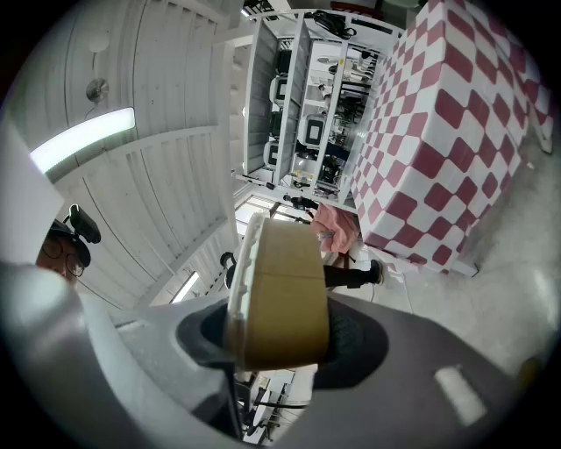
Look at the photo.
Between pixel <189, 251> and pixel <266, 120>, the lens is nearest to pixel <266, 120>.
Ranking pixel <291, 158> and pixel <195, 247> by depth, the farther comes out as pixel <195, 247>.
Measured point to point, pixel <195, 247> and pixel <291, 158> are 2.63 m apart.
Going straight from pixel <259, 128> to pixel <266, 120> covers 0.24 m.
Pixel <259, 128> lies at roughly 1.61 m from the camera.
The camera sees pixel <310, 122> at a depth of 1.15 m.
In camera coordinates, pixel <220, 271> has a depth of 4.18 m.
